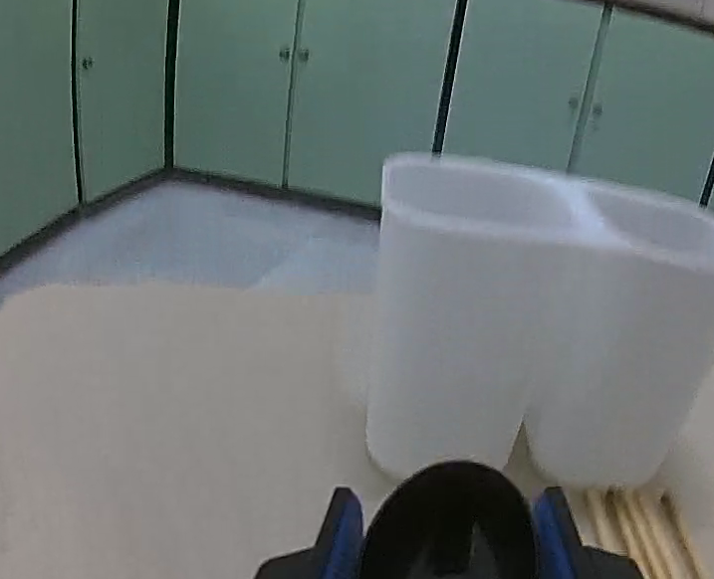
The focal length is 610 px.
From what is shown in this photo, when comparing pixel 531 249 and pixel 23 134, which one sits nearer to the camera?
pixel 531 249

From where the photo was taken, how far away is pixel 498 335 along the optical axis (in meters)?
0.213

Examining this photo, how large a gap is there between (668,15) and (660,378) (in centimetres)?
142.1

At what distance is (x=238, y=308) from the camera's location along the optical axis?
0.374 metres

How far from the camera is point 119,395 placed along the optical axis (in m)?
0.294

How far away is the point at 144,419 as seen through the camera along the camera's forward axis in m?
0.280

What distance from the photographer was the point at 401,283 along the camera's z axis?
209mm

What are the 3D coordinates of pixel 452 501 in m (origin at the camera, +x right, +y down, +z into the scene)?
(0.018, 0.041, 0.113)

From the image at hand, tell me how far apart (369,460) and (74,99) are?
1641 mm

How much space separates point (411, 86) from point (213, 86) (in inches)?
26.30

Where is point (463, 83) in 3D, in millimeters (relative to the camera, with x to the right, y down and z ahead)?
(270, -560, 1566)

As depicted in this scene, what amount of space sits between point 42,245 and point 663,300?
68.06 inches

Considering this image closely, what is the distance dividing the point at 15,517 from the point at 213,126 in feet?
6.120

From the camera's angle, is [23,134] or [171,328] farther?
[23,134]

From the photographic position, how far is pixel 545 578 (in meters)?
0.092

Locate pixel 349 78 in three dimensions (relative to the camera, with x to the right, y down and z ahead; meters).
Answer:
(-0.036, -0.608, 1.692)

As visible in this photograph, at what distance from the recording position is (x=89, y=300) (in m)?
0.370

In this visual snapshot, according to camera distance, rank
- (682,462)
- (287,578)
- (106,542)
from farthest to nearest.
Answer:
(682,462)
(106,542)
(287,578)

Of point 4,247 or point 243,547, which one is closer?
point 243,547

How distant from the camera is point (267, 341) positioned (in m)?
0.344

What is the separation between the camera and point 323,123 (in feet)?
5.860

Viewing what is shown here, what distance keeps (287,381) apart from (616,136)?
1.408 meters

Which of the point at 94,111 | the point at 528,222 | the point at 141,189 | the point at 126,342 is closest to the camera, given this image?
the point at 528,222
